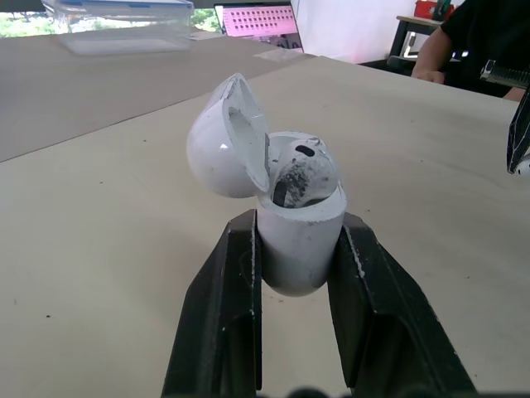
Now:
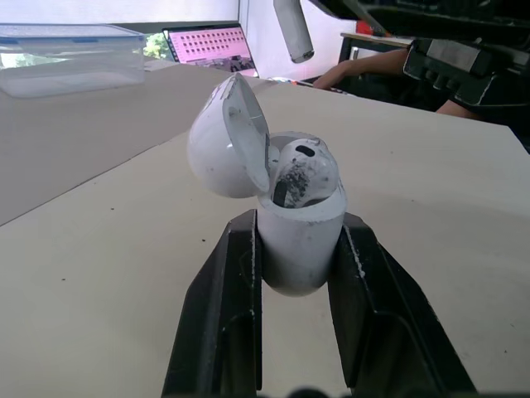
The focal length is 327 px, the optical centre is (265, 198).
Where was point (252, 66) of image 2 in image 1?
[299, 45]
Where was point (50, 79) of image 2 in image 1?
[106, 39]
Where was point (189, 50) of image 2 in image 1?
[238, 27]
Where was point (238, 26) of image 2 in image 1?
[289, 4]
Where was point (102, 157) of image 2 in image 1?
[142, 104]
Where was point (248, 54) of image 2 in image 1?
[295, 33]
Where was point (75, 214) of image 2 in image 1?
[114, 142]
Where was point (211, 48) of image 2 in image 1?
[260, 25]
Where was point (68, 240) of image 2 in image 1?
[105, 159]
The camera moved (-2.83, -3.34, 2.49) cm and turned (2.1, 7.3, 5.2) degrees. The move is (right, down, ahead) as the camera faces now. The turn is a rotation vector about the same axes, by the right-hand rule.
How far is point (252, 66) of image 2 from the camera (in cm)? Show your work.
Match in image 1: (299, 45)
Lens distortion: small
Corrected for the turn = (299, 45) rotated by (-2.1, -7.3, -5.2) degrees = (244, 59)
Parallax in x = 244 − 252 = -8 px, too small to triangulate
Depth ≈ 107.8 cm
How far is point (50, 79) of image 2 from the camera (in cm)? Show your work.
Match in image 1: (106, 39)
Lens distortion: small
Corrected for the turn = (106, 39) rotated by (-2.1, -7.3, -5.2) degrees = (40, 60)
Parallax in y = 60 − 79 = -19 px
Pixels from centre = 60 − 198 = -138 px
Depth = (focal length × move down − pixels from centre × move ahead) / parallax = (327 × (-3.34) − (-138) × 2.49) / (-19) = (-1092.18 − (-343.62)) / (-19) = -748.56 / (-19) = 39.4 cm
